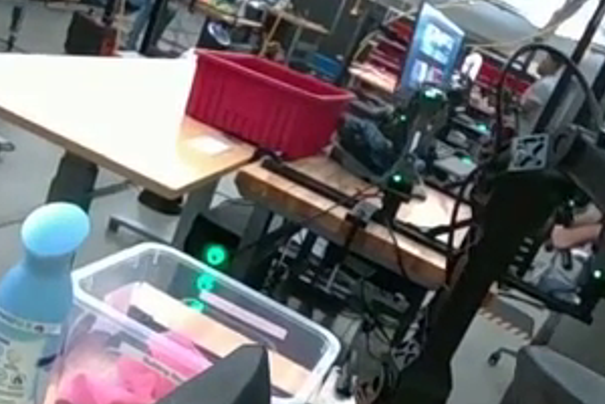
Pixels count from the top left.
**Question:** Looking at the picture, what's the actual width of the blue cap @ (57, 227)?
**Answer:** 48mm.

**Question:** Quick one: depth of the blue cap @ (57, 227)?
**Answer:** 500mm.

